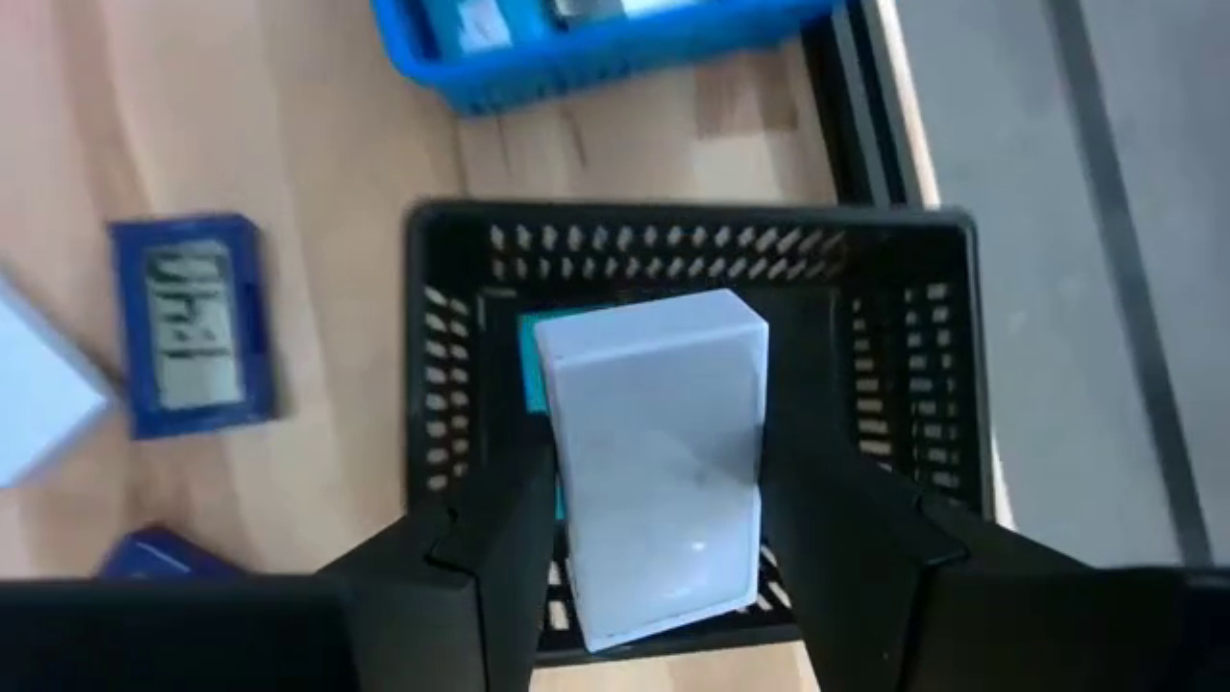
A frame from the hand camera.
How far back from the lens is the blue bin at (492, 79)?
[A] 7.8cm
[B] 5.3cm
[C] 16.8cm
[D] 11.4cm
[C]

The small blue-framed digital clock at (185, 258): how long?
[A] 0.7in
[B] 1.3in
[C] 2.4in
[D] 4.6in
[C]

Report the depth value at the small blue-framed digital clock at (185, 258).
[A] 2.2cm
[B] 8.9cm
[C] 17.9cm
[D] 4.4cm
[C]

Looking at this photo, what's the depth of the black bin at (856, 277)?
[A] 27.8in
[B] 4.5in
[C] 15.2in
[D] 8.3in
[D]

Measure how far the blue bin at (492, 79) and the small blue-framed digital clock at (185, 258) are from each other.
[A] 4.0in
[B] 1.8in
[A]

